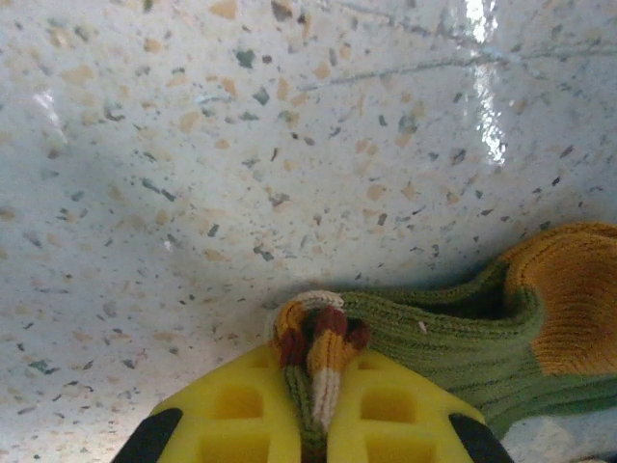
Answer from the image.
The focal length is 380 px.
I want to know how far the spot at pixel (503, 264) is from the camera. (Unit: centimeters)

It's roughly 9.3 cm from the lens.

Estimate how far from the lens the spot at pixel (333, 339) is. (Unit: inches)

Roughly 2.9 in.

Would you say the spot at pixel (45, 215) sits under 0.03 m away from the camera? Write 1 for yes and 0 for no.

0

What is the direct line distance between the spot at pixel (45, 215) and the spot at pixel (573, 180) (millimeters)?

Just about 108 mm.

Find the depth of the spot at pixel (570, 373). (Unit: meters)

Depth: 0.115 m.

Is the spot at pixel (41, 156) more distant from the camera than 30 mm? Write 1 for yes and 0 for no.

1

